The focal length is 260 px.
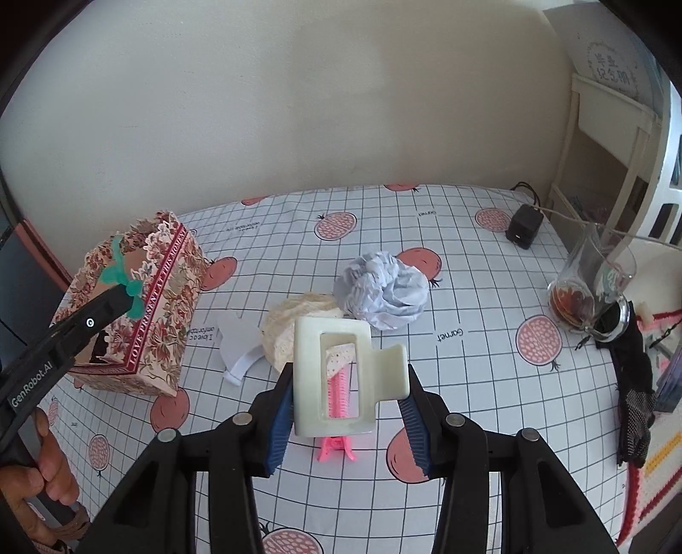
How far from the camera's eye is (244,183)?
52.5cm

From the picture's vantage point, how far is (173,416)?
0.244m

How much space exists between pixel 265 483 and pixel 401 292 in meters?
0.230

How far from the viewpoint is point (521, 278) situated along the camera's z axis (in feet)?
0.958

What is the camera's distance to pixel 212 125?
1.327 ft

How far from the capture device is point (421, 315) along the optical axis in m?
0.284

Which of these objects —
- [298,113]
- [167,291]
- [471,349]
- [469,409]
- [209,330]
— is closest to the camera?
[469,409]

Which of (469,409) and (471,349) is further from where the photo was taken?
(471,349)

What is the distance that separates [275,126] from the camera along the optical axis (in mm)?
417

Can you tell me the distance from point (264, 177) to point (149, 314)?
1.306 feet

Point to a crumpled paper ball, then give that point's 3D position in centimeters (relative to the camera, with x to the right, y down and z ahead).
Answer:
[384,290], at (3.8, -0.9, 24.7)

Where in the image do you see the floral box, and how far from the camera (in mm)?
(158, 307), 255 mm

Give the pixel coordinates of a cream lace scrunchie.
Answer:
(294,324)

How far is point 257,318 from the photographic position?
12.33 inches

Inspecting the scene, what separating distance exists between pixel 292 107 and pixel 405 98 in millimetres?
207

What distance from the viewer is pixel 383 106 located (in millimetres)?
374

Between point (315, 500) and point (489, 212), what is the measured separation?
46.9 cm

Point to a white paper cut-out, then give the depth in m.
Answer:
(239, 341), 0.268 m

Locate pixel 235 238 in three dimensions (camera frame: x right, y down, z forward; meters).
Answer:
(-0.189, -0.108, 0.418)

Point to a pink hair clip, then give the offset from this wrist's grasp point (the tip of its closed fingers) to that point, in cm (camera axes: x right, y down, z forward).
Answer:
(336, 446), offset (-0.8, 8.6, 6.7)

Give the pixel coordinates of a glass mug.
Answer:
(593, 281)

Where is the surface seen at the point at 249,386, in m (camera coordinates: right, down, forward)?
(-0.104, 0.093, 0.261)

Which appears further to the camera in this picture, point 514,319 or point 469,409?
point 514,319
